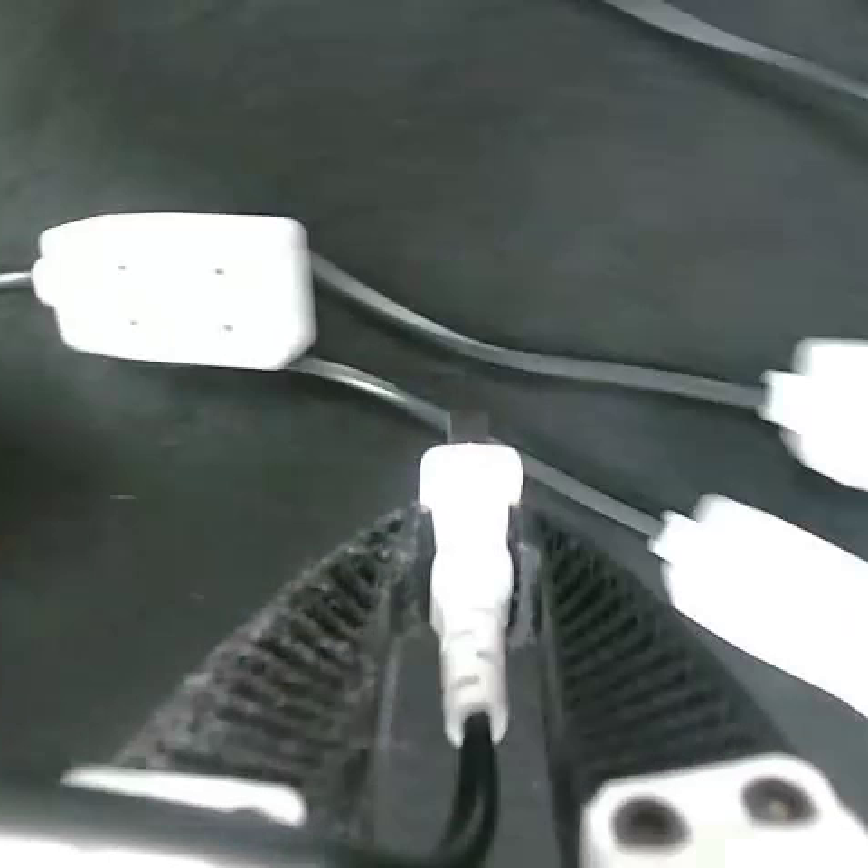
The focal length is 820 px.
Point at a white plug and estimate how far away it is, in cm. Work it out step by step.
Pixel: (469, 498)
Edge pixels: (471, 443), (471, 715)
Size in the image = 715 − 443 = 272 px
True size ≈ 4.3 cm
Distance from the camera = focal length × true size / size in the image = 820 × 4.3 / 272 = 13.0 cm
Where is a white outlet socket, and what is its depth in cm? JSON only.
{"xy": [176, 290], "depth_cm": 17.6}
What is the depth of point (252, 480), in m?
0.208
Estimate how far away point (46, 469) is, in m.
0.208
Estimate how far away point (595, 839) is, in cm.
7.3
